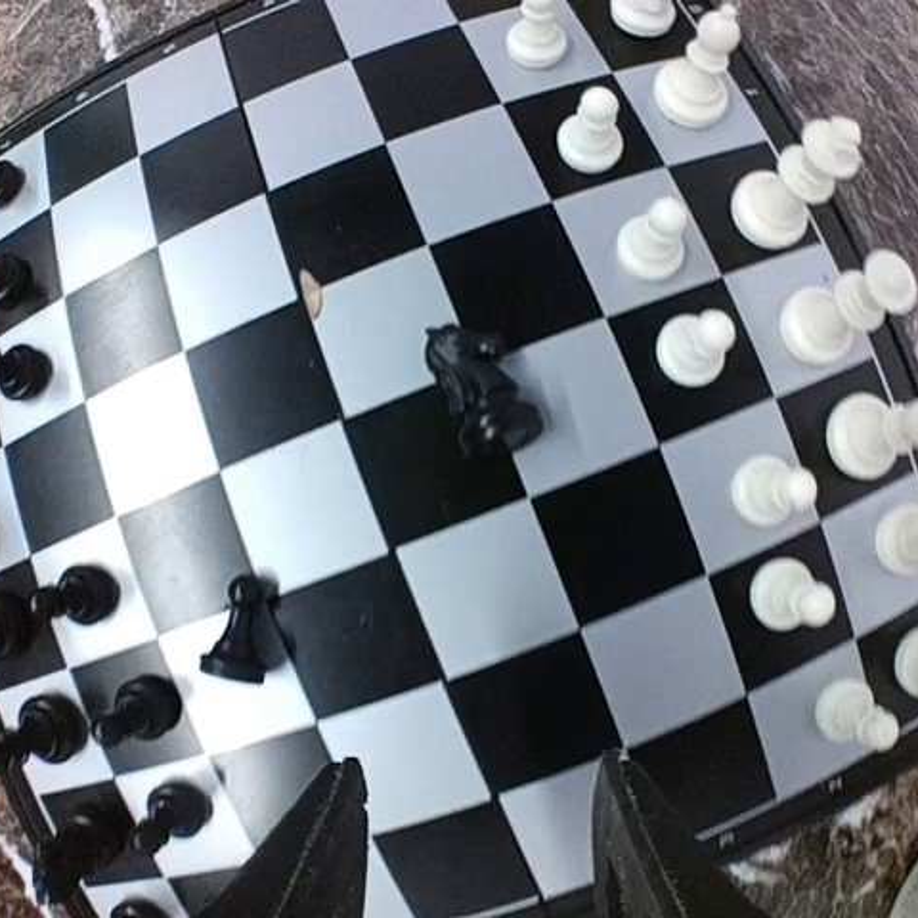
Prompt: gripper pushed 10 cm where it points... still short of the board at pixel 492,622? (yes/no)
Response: No.

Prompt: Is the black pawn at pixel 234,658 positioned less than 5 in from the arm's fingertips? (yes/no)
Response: Yes.

